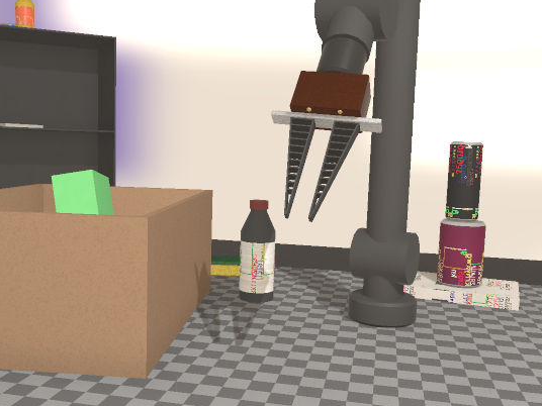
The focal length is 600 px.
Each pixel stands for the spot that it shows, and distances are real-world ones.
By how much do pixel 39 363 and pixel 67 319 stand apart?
0.189ft

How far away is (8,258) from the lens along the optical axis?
616 mm

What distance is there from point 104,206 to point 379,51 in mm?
449

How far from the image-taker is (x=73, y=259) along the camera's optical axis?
0.611 metres

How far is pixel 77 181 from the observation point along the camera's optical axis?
823mm

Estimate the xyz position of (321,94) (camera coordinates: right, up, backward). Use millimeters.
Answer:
(54, 117, -648)

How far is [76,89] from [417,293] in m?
1.639

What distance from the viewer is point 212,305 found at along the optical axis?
0.911 m

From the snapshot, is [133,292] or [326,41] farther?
[326,41]

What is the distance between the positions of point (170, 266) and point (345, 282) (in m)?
0.477

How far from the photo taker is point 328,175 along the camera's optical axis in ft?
2.023

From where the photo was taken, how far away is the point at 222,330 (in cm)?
78.8

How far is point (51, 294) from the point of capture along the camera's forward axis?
61.6 cm

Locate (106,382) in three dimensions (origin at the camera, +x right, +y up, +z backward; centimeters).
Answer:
(-16.8, -18.4, -60.4)

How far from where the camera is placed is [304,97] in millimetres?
650

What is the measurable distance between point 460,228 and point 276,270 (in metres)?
0.373

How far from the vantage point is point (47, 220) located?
609 mm

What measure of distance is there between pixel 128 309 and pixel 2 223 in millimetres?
159

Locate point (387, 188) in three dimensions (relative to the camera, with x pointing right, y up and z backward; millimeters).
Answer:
(161, 20, -828)
